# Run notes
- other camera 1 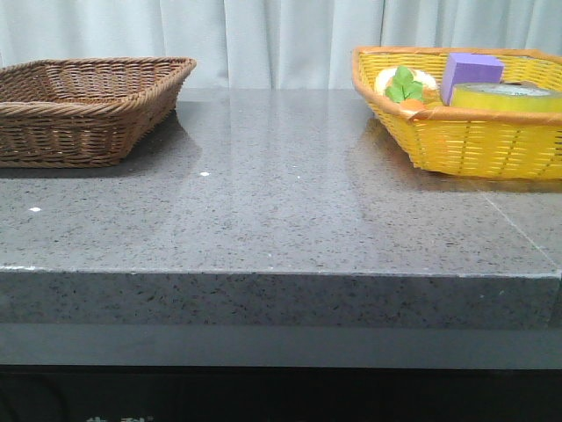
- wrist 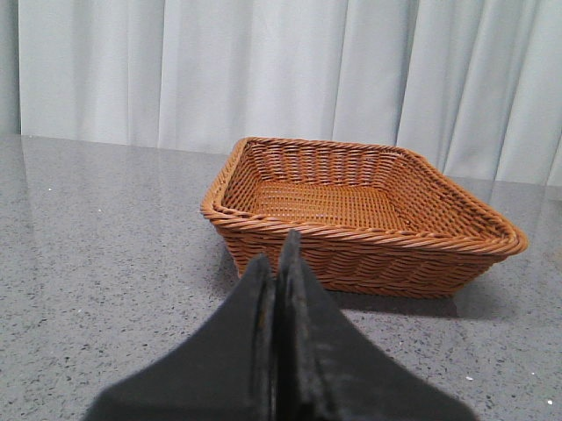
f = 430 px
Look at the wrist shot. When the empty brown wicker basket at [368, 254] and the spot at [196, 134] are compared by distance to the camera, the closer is the empty brown wicker basket at [368, 254].
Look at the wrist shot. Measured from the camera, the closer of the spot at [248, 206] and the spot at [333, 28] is the spot at [248, 206].
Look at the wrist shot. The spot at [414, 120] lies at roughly 757 millimeters from the camera.
